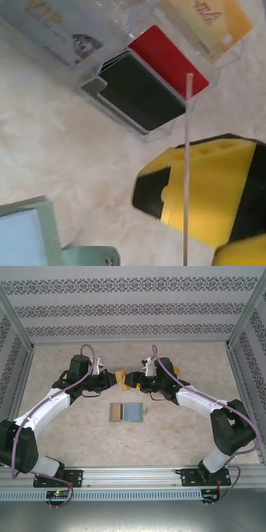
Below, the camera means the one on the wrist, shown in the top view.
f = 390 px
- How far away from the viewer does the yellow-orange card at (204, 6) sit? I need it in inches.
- 14 in from the camera.
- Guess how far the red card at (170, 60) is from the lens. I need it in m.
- The red card at (170, 60) sits about 0.34 m away.
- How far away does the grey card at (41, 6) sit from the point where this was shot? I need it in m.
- It's 0.29 m away.
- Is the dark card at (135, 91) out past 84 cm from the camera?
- No
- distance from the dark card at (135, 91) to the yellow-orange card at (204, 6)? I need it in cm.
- 10 cm
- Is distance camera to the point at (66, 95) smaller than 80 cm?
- Yes
